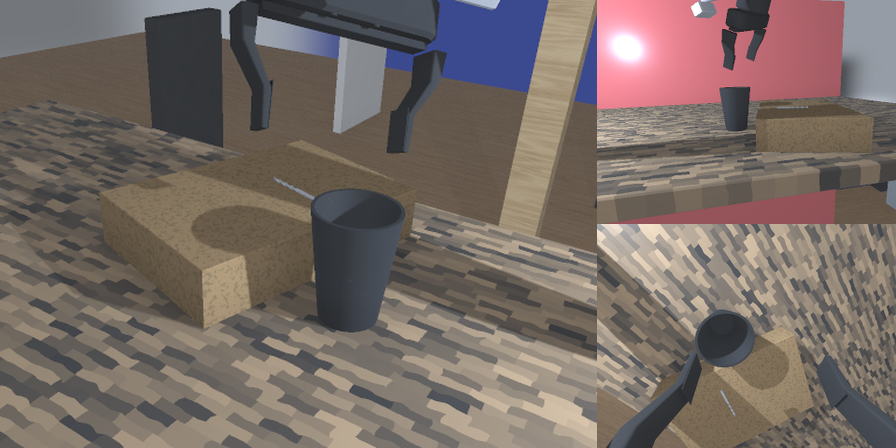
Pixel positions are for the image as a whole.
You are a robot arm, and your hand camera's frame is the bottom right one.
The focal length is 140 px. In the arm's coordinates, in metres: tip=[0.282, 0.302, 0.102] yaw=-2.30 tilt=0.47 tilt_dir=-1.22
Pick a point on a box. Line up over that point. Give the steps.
Box: pixel (747, 392)
Spot straight below the gripper: (736, 326)
Offset right in the picture ~ 0.014 m
Offset up in the picture ~ -0.116 m
Picture right, in the arm's axes = (cos(yaw), sin(yaw)) = (cos(-2.30), sin(-2.30)) = (-0.666, -0.746)
Picture up, in the arm's axes = (-sin(yaw), cos(yaw)) = (0.746, -0.666)
Move = offset right * picture right + offset up * picture up = 0.014 * (-0.666, -0.746) + (-0.116) * (0.746, -0.666) = (-0.096, 0.067) m
Target = tip + move = (0.282, 0.302) + (-0.096, 0.067) = (0.186, 0.369) m
Distance to move = sqrt((-0.096)**2 + 0.067**2) = 0.117 m
Lined up already (within 0.02 m)? 0.117 >= 0.02, so no
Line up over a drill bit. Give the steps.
Drill bit: pixel (727, 401)
Spot straight below the gripper: (736, 326)
Offset right in the picture ~ -0.023 m
Offset up in the picture ~ -0.127 m
Picture right, in the arm's axes = (cos(yaw), sin(yaw)) = (cos(-2.30), sin(-2.30)) = (-0.666, -0.746)
Picture up, in the arm's axes = (-sin(yaw), cos(yaw)) = (0.746, -0.666)
Move = offset right * picture right + offset up * picture up = -0.023 * (-0.666, -0.746) + (-0.127) * (0.746, -0.666) = (-0.079, 0.102) m
Target = tip + move = (0.282, 0.302) + (-0.079, 0.102) = (0.203, 0.404) m
Distance to move = sqrt((-0.079)**2 + 0.102**2) = 0.129 m
Lined up already (within 0.02 m)? 0.129 >= 0.02, so no
